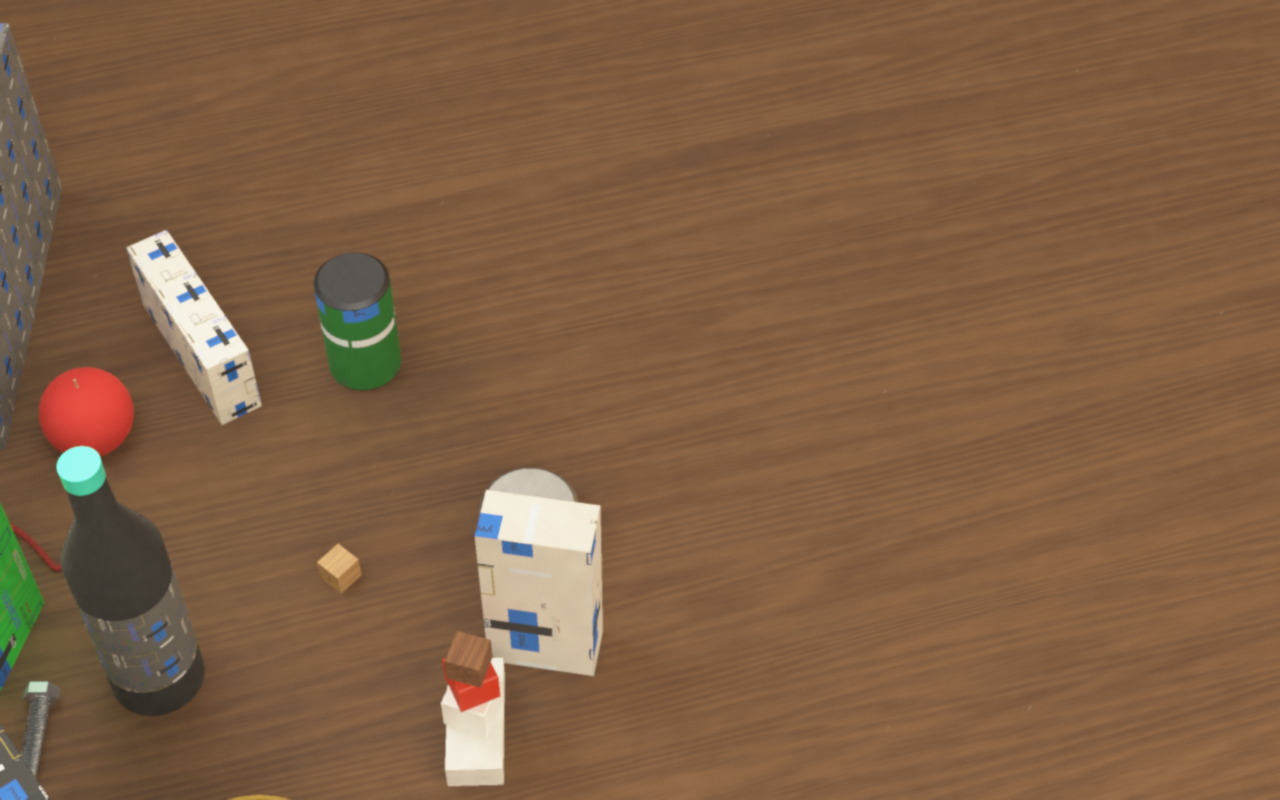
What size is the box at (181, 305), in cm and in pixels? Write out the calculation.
True size ≈ 18.4 cm
Opposite edges: (140, 242), (250, 410)
Size in pixels = √((250 − 140)² + (410 − 242)²) = 201 px
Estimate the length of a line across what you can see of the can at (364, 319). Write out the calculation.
True size ≈ 6.4 cm
Opposite edges: (321, 327), (394, 315)
Size in pixels = √((394 − 321)² + (327 − 315)²) = 74 px
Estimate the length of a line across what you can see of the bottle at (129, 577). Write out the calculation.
True size ≈ 7.3 cm
Opposite edges: (73, 597), (170, 563)
Size in pixels = √((170 − 73)² + (597 − 563)²) = 103 px
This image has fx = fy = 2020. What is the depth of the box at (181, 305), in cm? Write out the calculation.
Distance = focal length × true size ÷ size in pixels = 2020 × 18.4 ÷ 201 = 184.9 cm
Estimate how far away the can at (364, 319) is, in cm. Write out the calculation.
Distance = focal length × true size ÷ size in pixels = 2020 × 6.4 ÷ 74 = 174.7 cm
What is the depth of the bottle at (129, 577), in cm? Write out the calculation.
Distance = focal length × true size ÷ size in pixels = 2020 × 7.3 ÷ 103 = 143.2 cm
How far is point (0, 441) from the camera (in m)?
1.785
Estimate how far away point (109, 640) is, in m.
1.542
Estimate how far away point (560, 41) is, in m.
2.111
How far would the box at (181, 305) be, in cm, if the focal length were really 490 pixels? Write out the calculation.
Distance = focal length × true size ÷ size in pixels = 490 × 18.4 ÷ 201 = 44.9 cm
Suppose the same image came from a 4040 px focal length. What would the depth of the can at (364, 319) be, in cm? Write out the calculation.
Distance = focal length × true size ÷ size in pixels = 4040 × 6.4 ÷ 74 = 349.4 cm
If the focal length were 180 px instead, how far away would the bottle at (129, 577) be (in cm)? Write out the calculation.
Distance = focal length × true size ÷ size in pixels = 180 × 7.3 ÷ 103 = 12.8 cm
